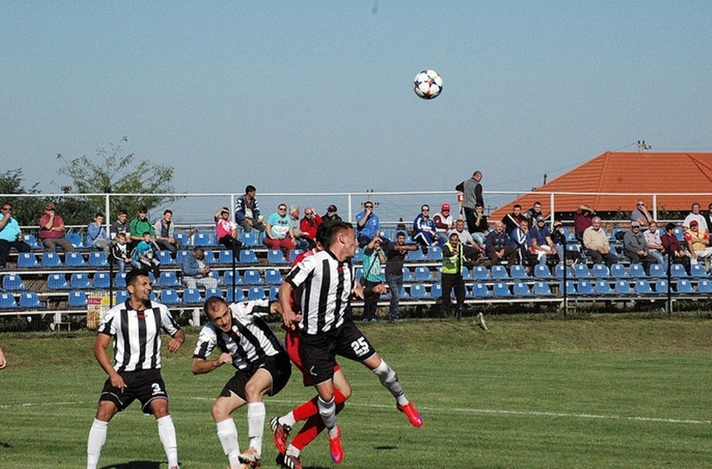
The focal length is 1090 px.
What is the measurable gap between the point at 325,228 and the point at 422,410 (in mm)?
4864

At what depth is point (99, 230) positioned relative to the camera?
2433 cm

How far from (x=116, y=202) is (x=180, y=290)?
89.5 feet

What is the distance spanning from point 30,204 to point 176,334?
41997 millimetres

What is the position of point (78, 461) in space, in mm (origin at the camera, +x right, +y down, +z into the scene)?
(-2511, 2058, 9875)

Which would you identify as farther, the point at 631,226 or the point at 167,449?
the point at 631,226

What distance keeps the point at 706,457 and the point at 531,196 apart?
4178 centimetres

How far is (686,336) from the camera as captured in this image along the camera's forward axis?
77.0 feet

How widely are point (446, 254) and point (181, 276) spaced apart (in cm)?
569

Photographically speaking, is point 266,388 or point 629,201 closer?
point 266,388

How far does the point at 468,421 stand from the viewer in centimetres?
1227

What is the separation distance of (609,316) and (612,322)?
79 centimetres

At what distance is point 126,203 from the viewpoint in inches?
1913

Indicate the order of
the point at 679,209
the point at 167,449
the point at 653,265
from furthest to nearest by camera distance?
the point at 679,209
the point at 653,265
the point at 167,449

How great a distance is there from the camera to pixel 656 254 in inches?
1031

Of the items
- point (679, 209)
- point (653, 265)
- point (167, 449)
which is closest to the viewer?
point (167, 449)

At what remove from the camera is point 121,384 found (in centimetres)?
874

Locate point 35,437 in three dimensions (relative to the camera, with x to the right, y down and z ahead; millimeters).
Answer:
(-3378, 2138, 11492)

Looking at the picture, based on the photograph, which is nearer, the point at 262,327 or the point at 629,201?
the point at 262,327

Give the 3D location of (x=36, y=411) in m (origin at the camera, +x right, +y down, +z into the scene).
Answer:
(-4.02, 2.24, 13.77)

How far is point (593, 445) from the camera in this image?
10328mm

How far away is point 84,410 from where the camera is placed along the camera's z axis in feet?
45.5

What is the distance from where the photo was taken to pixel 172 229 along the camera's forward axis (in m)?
25.3
